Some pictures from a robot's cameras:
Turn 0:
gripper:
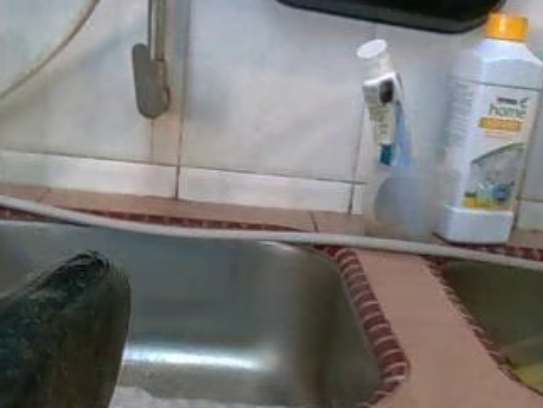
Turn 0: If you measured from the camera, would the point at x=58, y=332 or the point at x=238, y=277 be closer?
The point at x=58, y=332

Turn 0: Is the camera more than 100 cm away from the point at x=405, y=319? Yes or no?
No

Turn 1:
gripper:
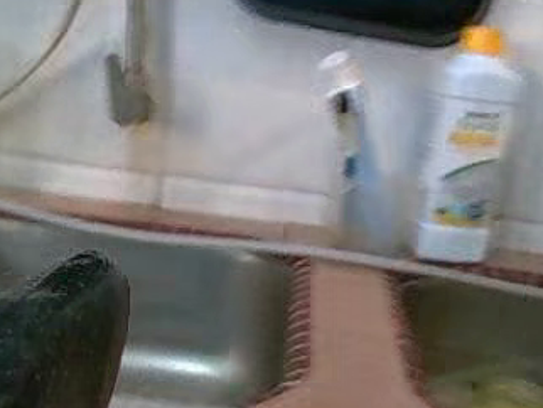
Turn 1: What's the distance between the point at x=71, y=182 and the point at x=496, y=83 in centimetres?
Approx. 45.4 cm

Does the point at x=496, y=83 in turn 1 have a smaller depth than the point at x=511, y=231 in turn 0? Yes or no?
Yes

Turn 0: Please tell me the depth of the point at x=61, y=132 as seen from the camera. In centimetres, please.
Approx. 70.9 cm

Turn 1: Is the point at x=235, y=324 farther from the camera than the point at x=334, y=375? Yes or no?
Yes

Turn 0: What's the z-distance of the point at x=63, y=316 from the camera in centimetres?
Approx. 7.8 cm

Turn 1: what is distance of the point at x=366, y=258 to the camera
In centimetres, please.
Approx. 62.1 cm

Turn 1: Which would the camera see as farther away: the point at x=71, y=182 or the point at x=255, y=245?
The point at x=71, y=182

